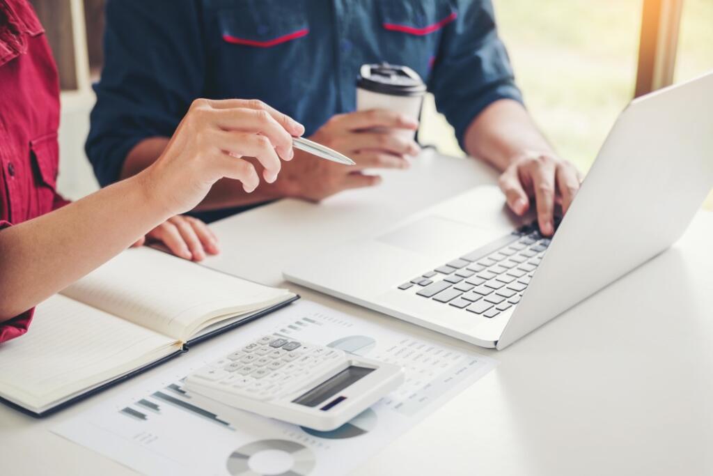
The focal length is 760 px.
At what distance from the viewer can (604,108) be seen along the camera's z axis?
4031mm

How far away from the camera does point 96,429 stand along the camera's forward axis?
2.08 ft

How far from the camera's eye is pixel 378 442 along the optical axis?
0.62 m

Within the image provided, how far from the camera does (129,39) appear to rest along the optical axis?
131cm

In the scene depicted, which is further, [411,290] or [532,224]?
[532,224]

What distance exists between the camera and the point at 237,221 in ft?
3.74

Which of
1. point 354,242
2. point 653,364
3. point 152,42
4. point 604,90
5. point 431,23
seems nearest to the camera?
point 653,364

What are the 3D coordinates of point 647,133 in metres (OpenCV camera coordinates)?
(0.28, -0.10, 0.74)

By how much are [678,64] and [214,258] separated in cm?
150

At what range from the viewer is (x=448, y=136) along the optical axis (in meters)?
4.55

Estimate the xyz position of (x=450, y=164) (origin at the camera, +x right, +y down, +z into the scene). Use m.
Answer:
(0.18, -0.14, 1.42)

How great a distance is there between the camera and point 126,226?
0.75 m

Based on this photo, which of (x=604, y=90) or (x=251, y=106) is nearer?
(x=251, y=106)

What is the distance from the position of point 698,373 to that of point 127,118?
3.24 feet

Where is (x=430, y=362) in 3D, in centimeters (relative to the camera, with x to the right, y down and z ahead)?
(7, 12, 75)

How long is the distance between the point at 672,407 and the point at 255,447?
37cm

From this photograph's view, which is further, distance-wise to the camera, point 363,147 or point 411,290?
point 363,147

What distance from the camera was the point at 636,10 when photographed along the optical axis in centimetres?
383

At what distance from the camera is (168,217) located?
2.49ft

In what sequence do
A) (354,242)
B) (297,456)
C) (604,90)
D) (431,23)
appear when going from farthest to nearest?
1. (604,90)
2. (431,23)
3. (354,242)
4. (297,456)

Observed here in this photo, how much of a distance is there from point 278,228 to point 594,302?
1.52 feet

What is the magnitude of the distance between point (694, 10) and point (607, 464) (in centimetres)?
312

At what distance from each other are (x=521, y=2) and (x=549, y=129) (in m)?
0.70
